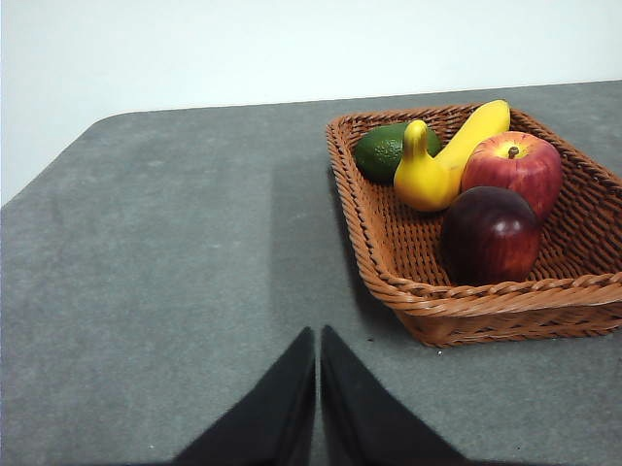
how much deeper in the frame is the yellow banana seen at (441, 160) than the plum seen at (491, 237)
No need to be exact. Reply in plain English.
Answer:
Subtracting the depth of the plum seen at (491, 237) from that of the yellow banana seen at (441, 160) gives 10cm.
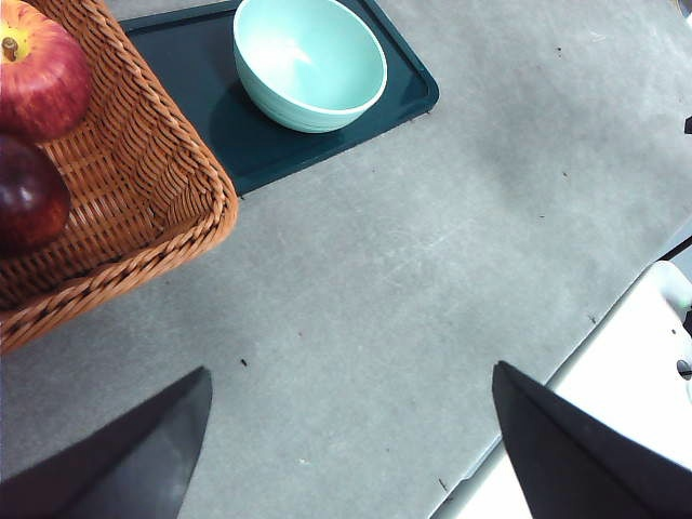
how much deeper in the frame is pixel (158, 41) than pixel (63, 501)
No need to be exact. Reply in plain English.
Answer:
Subtracting the depth of pixel (63, 501) from that of pixel (158, 41) gives 32cm.
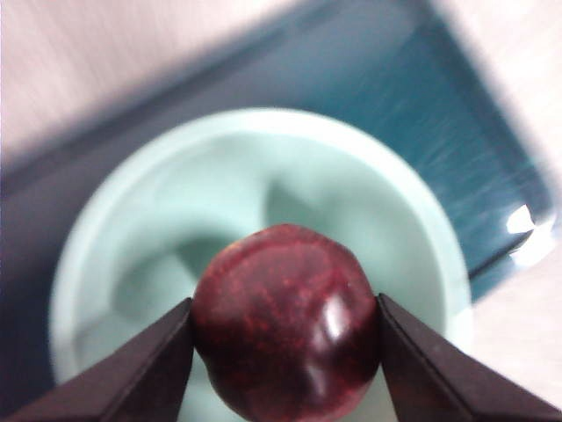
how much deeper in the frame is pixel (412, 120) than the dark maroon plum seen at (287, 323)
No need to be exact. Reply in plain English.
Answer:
Subtracting the depth of the dark maroon plum seen at (287, 323) from that of pixel (412, 120) gives 9cm.
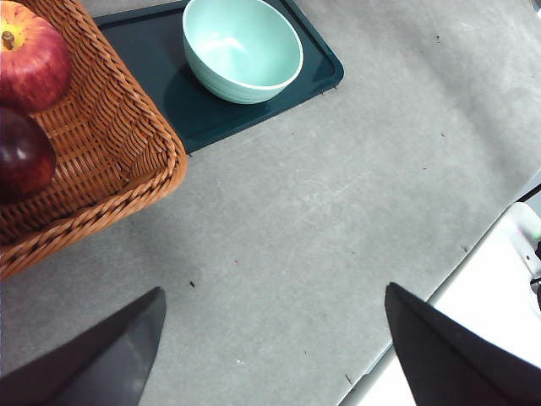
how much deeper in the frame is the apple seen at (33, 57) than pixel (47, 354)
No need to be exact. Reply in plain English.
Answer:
Subtracting the depth of pixel (47, 354) from that of the apple seen at (33, 57) gives 18cm.
